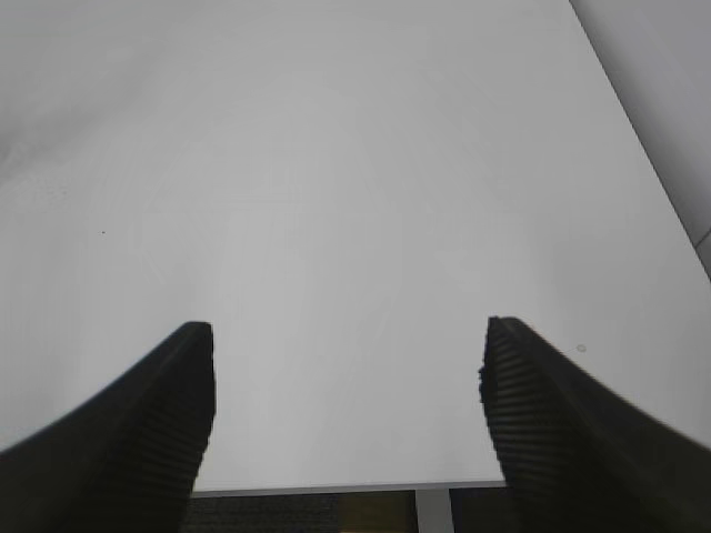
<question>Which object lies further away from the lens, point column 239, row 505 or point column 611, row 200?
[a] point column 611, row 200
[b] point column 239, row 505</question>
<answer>b</answer>
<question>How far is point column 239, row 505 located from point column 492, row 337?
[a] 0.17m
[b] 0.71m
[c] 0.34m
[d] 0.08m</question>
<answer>b</answer>
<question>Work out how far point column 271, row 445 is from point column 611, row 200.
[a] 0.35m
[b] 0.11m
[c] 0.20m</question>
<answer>a</answer>
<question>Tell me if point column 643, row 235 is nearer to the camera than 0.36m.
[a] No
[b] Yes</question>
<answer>a</answer>
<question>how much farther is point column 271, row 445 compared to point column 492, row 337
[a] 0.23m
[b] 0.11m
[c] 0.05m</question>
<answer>a</answer>
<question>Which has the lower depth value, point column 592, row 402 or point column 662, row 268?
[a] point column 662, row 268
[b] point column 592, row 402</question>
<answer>b</answer>
